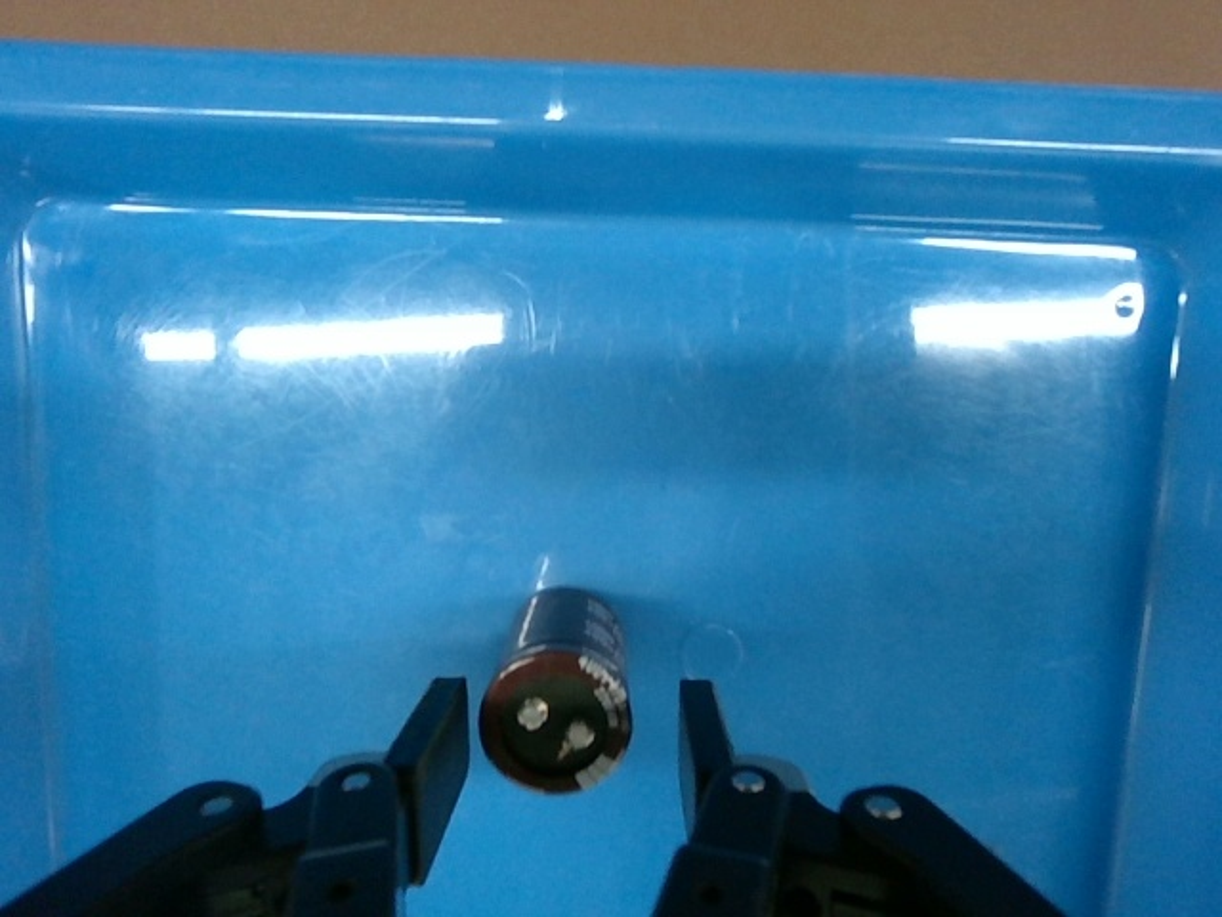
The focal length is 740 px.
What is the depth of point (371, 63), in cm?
14.5
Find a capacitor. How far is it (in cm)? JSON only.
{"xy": [558, 690], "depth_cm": 14.2}
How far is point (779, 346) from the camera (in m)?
0.183
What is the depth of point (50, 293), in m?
0.177
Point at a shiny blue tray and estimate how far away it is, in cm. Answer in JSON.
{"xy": [230, 478], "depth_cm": 18.4}
